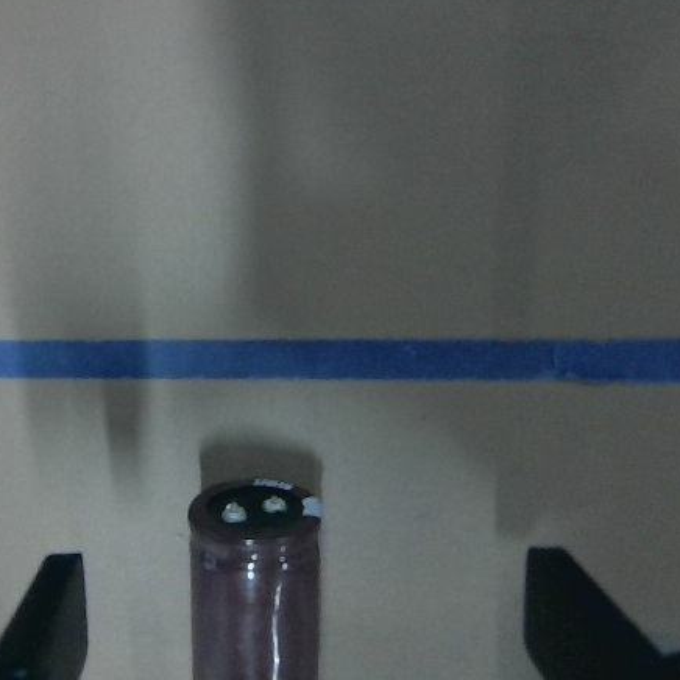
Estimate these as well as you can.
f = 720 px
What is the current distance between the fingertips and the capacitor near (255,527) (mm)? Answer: I estimate 15 millimetres.
